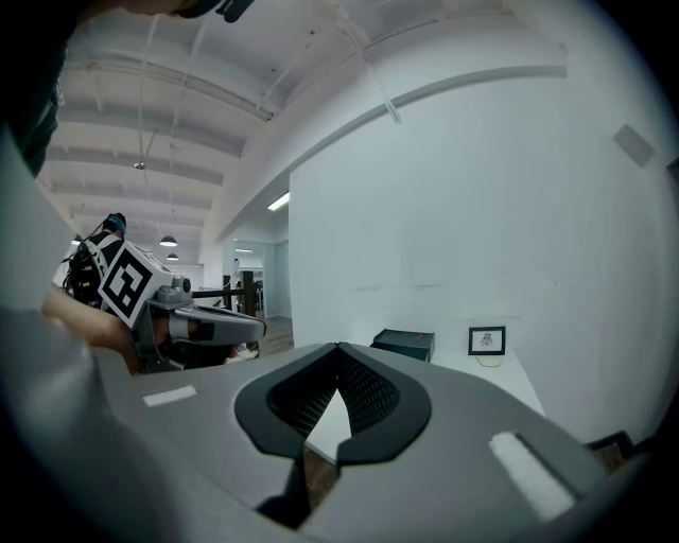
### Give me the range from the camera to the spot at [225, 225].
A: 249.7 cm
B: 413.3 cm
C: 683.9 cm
A

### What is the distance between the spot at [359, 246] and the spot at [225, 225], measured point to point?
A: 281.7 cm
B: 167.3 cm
A

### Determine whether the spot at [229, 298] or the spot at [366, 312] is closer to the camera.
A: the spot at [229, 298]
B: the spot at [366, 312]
B

